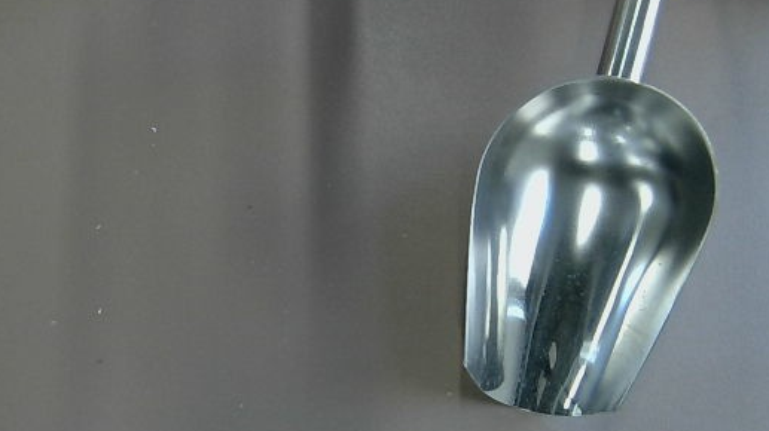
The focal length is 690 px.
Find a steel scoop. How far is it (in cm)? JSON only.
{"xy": [586, 248], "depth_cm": 30.4}
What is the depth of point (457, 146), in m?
0.334
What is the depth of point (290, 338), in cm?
33.0
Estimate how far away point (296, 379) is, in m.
0.328
